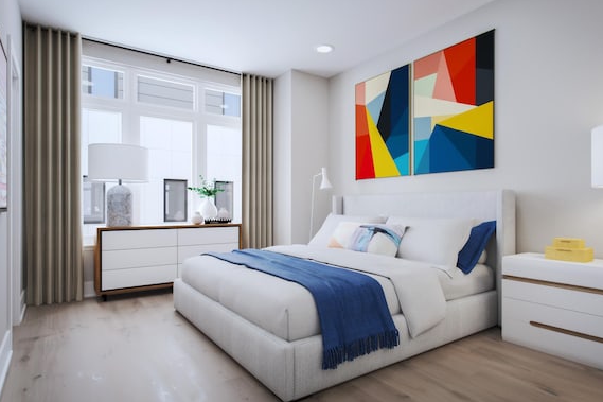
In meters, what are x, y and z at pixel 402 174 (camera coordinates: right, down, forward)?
(1.04, -0.27, 3.89)

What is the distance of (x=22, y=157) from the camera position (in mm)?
3521

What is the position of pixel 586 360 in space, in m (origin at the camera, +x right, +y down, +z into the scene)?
(1.68, 0.93, 2.17)

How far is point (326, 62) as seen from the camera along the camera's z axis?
4.42m

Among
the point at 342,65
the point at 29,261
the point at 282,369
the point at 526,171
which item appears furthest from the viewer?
the point at 342,65

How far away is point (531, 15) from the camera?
2843 millimetres

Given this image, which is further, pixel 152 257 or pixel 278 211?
pixel 278 211

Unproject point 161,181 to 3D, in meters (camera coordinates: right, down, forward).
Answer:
(-1.65, -0.22, 4.51)

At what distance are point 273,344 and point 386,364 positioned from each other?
72 cm

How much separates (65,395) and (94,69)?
3.44 metres

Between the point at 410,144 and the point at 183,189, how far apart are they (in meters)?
2.71

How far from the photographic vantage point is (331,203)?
16.2 feet

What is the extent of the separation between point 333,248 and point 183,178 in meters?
2.31

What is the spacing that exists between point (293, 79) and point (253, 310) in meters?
3.36

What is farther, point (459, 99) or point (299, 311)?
point (459, 99)

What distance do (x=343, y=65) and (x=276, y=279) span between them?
3.16m

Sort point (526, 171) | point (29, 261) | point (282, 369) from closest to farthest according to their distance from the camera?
1. point (282, 369)
2. point (526, 171)
3. point (29, 261)

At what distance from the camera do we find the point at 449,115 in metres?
3.41

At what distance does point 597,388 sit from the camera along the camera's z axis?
6.20ft

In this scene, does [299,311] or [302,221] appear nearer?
[299,311]

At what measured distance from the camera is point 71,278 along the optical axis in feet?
12.2

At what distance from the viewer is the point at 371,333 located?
6.64ft

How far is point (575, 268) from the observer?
87.9 inches
